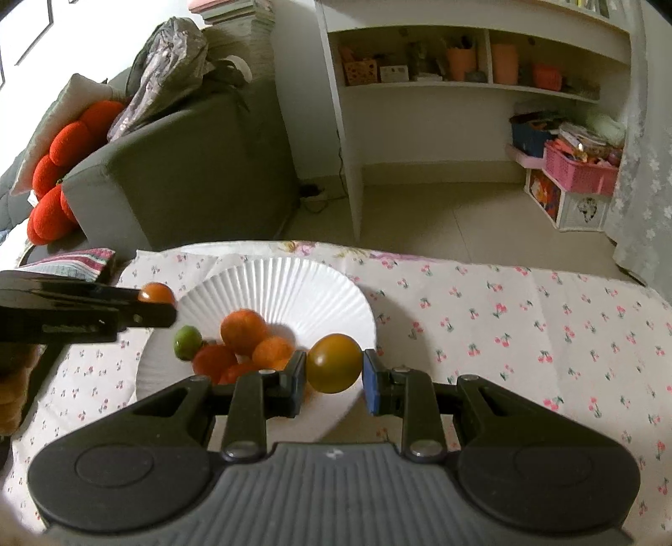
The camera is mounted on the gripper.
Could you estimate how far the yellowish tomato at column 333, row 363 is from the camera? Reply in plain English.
The depth is 13.1 centimetres.
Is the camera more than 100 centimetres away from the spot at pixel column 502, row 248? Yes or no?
No.
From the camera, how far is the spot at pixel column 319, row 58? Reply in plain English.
It's about 86.4 centimetres away.
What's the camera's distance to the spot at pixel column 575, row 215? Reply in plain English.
Around 78.0 centimetres.
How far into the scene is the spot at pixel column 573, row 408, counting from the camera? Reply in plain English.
Roughly 17.3 centimetres.
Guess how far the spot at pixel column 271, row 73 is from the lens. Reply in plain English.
The depth is 85.8 centimetres.
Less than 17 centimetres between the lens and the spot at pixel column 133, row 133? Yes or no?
No.
